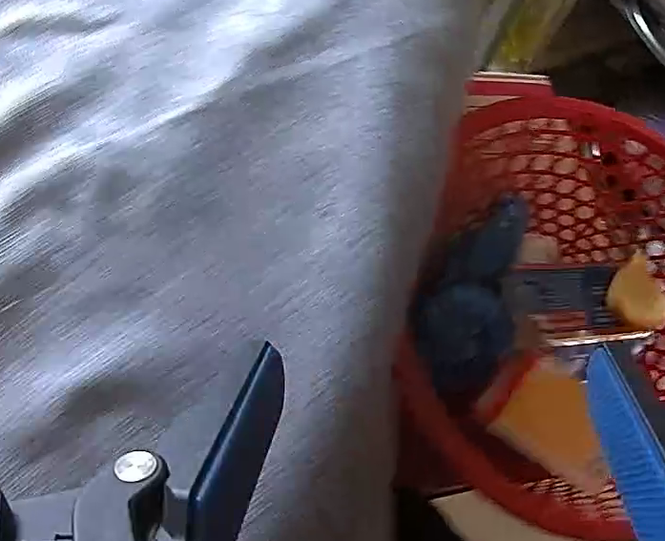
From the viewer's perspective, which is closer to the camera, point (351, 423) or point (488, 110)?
point (351, 423)

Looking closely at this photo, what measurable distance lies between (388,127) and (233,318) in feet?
0.30

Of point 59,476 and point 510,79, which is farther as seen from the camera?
point 510,79

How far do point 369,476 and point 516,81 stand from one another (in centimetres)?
41.4

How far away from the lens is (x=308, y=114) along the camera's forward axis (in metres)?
0.21

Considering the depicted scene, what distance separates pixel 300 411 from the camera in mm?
172

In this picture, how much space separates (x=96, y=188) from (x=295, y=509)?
0.12m

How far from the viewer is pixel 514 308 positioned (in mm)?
338

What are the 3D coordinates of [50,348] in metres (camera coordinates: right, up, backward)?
(-0.089, -0.026, -0.168)

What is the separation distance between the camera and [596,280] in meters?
0.35

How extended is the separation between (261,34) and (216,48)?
0.065 feet

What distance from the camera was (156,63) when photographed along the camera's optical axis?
214mm

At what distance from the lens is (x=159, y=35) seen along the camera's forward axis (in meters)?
0.22

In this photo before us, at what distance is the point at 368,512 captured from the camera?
0.18 meters

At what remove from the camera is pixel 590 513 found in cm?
22.2

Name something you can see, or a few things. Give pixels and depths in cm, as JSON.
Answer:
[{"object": "yellow box", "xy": [552, 411], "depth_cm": 29.7}, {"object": "yellow scrap", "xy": [643, 297], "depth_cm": 33.5}, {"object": "grey-clothed table", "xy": [71, 82], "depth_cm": 20.6}]

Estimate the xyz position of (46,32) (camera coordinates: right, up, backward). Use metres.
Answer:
(-0.126, 0.095, -0.214)

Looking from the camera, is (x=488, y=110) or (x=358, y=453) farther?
(x=488, y=110)
